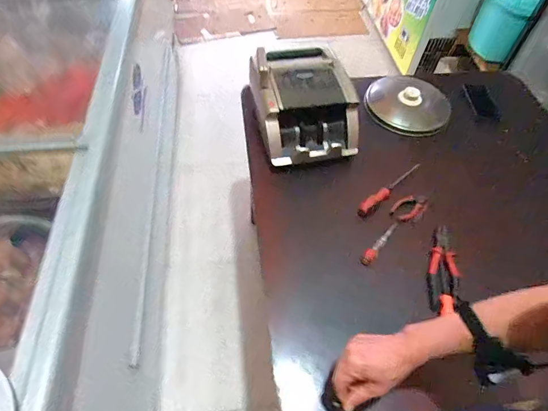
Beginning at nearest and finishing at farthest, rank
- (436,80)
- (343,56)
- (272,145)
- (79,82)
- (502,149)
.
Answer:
(272,145) → (436,80) → (79,82) → (502,149) → (343,56)

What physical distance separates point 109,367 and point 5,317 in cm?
45.8

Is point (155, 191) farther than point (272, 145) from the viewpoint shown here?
Yes

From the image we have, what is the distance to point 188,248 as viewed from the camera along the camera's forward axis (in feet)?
5.18

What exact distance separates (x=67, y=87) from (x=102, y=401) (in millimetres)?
1096

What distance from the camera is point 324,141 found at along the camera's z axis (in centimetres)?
87.7

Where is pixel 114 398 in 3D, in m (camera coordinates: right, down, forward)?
(-0.544, 0.658, 1.184)

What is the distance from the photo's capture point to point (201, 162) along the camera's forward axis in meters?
1.67

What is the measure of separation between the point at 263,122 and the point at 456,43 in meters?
1.50

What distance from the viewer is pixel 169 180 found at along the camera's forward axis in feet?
5.02

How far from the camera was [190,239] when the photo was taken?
1595mm

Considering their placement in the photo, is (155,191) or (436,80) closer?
(436,80)

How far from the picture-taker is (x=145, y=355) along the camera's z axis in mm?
1239

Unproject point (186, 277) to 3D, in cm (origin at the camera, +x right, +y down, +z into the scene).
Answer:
(-36.8, 30.4, 145.7)

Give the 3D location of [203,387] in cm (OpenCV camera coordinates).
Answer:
(-25.2, 65.3, 124.5)

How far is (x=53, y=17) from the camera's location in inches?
57.91

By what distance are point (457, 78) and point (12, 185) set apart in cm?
140.1

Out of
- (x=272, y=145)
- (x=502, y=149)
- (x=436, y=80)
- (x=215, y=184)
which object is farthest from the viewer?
(x=215, y=184)

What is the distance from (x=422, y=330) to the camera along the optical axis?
0.52 metres

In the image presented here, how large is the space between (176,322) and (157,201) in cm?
51.3

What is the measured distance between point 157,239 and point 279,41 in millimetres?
1508

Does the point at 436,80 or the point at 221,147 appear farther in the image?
the point at 221,147

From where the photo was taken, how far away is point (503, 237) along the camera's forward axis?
4.913 feet
